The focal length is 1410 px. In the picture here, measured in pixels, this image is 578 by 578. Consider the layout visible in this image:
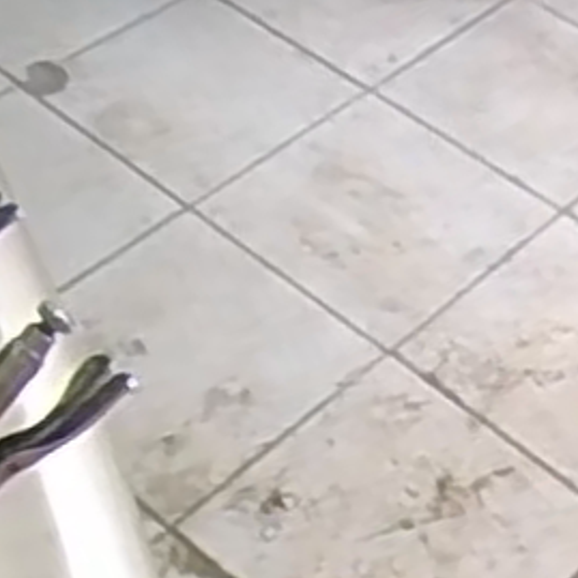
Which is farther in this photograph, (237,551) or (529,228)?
(529,228)

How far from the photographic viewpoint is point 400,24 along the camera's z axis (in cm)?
205.4

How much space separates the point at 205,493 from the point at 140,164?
56.2 cm

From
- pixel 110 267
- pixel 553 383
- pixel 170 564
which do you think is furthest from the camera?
pixel 110 267

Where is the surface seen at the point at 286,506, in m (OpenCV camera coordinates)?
(-0.002, 0.213, 1.384)

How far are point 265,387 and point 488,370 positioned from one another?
24.0 centimetres

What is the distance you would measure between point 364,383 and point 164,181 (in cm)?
44.8

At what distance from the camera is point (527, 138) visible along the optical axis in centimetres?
182.3

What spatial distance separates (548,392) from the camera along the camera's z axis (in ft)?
4.861

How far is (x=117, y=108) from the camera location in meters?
1.910

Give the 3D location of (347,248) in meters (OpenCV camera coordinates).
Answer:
(0.070, -0.049, 1.682)

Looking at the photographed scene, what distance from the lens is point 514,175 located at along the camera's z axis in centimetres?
177.2

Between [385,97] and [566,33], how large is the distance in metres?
0.310

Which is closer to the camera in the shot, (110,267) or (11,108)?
(110,267)

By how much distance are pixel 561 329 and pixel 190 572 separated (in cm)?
50.1

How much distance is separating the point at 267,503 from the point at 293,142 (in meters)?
0.591

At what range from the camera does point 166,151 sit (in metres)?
1.831

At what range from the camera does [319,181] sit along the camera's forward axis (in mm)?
1775

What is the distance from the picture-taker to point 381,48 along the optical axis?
201.4cm

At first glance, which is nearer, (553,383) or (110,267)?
(553,383)

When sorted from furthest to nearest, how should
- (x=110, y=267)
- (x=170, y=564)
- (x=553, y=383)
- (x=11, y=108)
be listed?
(x=11, y=108) → (x=110, y=267) → (x=553, y=383) → (x=170, y=564)

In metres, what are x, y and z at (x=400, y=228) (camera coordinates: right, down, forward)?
(0.136, -0.073, 1.701)

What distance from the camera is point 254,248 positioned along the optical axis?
5.530 feet
